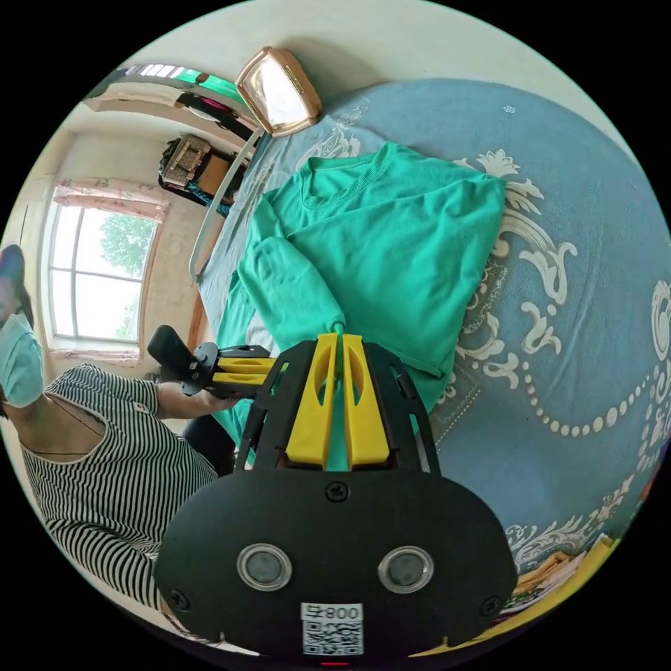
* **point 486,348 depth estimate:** 19 centimeters
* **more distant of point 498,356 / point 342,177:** point 342,177
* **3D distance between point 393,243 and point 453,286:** 11 centimeters
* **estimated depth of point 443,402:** 21 centimeters
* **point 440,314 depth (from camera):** 21 centimeters
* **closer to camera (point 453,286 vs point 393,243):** point 453,286
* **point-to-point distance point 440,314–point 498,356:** 9 centimeters
